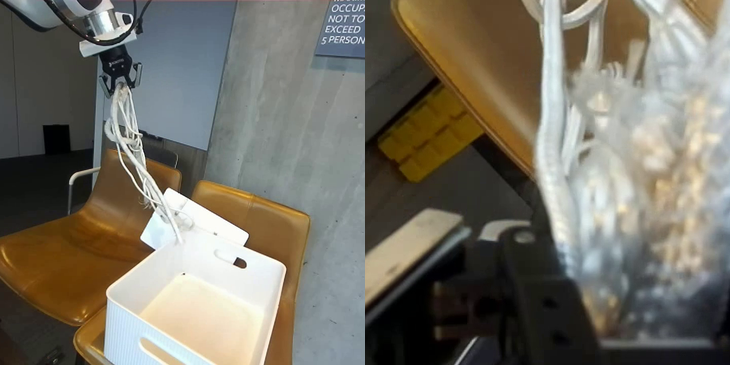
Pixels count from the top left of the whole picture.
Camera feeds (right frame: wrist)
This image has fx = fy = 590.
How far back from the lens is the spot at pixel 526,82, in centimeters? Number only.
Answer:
44.9
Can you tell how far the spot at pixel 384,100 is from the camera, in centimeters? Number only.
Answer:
69.4
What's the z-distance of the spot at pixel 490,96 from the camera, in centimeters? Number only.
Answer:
42.8
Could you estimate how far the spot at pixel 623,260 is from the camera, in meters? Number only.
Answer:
0.132
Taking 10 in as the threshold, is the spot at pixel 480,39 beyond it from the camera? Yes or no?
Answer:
Yes.
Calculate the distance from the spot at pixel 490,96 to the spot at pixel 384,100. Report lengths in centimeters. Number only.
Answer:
31.2
